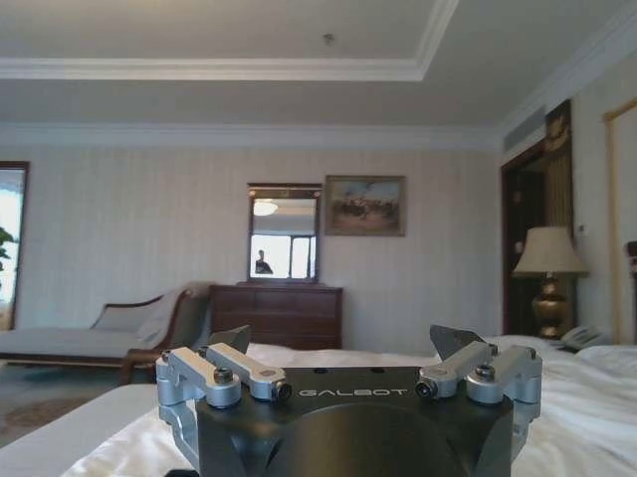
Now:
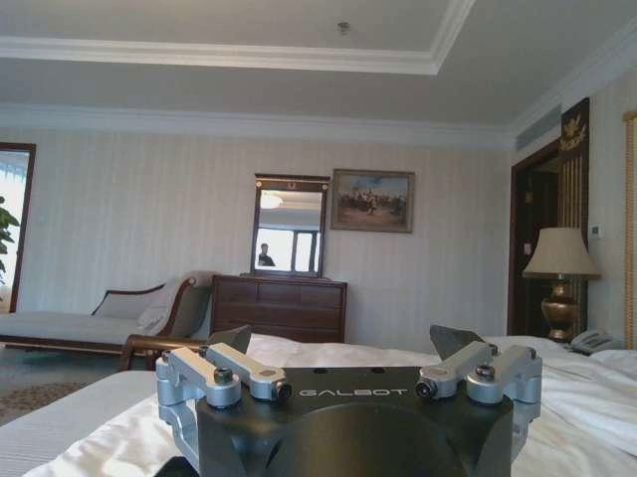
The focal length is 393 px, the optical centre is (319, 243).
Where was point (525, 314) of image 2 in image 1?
[518, 313]
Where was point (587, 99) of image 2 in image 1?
[569, 101]
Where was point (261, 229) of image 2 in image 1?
[257, 236]
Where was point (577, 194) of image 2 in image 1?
[564, 193]
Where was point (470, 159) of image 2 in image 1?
[459, 161]
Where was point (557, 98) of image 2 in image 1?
[541, 100]
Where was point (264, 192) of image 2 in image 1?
[257, 200]
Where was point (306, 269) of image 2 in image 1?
[302, 275]
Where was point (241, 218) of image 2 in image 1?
[236, 227]
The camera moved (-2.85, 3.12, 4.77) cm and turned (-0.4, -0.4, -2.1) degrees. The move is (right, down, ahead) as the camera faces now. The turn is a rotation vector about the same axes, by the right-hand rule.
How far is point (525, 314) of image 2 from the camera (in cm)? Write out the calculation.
In image 1: (518, 313)
Lens distortion: small
Corrected for the turn = (518, 313) rotated by (0.4, 0.4, 2.1) degrees = (519, 318)
Parallax in x = 519 - 525 = -6 px, too small to triangulate
Estimated depth ≈ 352.3 cm
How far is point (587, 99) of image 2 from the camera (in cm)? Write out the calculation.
In image 1: (569, 101)
Lens distortion: small
Corrected for the turn = (569, 101) rotated by (0.4, 0.4, 2.1) degrees = (579, 107)
Parallax in x = 579 - 587 = -8 px, too small to triangulate
Estimated depth ≈ 265.7 cm
